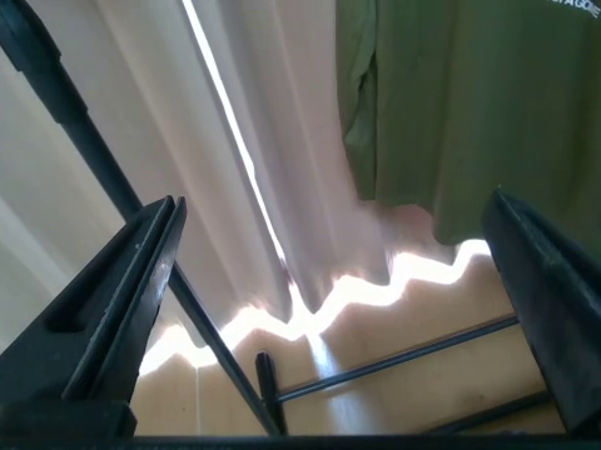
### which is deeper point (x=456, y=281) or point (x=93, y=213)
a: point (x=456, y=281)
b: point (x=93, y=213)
a

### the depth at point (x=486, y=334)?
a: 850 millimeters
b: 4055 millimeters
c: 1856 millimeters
a

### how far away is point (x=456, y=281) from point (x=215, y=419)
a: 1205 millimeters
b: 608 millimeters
b

